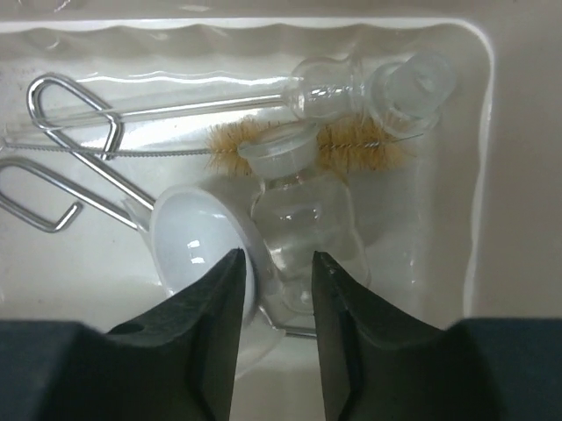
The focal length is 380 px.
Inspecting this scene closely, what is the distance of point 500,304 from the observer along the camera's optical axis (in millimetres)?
149

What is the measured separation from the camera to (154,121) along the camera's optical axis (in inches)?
7.51

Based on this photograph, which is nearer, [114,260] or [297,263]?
[297,263]

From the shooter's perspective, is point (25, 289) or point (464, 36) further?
point (25, 289)

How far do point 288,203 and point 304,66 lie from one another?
67 millimetres

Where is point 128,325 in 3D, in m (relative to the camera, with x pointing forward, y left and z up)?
(0.075, 0.030, -0.023)

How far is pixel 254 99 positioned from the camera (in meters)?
0.187

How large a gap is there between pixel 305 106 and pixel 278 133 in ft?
0.092

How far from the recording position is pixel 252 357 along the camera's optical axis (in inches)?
8.77

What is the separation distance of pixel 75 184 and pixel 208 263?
0.095 metres

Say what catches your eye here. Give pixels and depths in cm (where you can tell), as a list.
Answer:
- white round dish (197,246): 15.8 cm
- brush (241,149): 16.6 cm
- glass flask (302,210)
- long glass tube (179,107)

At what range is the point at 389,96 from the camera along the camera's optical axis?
0.183 meters

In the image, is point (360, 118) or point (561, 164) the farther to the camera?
point (360, 118)

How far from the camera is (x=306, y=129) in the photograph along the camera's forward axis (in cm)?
16.2

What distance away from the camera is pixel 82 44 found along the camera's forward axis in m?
0.165

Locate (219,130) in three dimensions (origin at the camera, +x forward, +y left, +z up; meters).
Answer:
(0.191, 0.030, 0.040)

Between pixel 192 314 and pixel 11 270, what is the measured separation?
0.609 feet

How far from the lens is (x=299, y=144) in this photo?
15.4 cm
